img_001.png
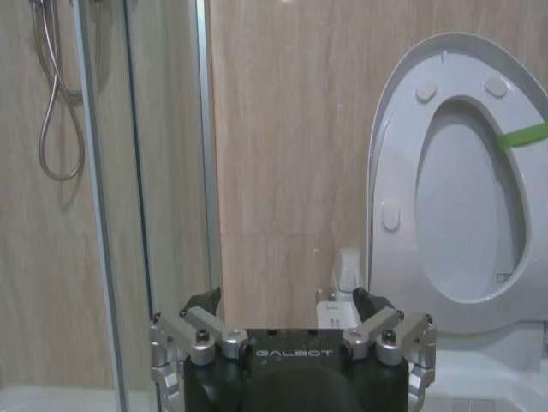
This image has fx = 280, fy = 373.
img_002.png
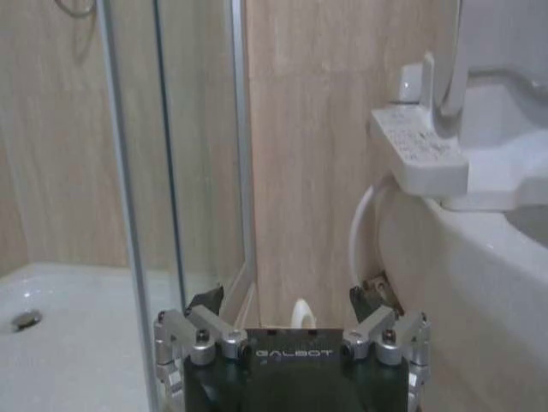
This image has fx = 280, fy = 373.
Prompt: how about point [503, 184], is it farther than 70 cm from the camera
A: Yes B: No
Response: B

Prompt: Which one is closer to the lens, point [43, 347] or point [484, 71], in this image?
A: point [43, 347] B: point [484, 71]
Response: B

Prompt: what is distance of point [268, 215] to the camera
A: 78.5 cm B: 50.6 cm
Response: A

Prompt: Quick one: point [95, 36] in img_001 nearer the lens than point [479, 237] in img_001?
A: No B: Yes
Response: B

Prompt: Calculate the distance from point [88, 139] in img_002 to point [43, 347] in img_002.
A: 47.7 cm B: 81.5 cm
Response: A

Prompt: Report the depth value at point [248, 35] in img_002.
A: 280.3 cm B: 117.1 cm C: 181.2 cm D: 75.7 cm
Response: D

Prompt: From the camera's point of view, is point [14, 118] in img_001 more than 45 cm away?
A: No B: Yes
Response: B

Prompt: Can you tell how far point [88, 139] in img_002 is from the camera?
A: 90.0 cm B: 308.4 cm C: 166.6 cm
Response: A

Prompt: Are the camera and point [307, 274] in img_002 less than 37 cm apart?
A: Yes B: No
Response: B

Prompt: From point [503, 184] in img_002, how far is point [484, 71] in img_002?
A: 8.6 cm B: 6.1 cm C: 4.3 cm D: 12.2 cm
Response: D

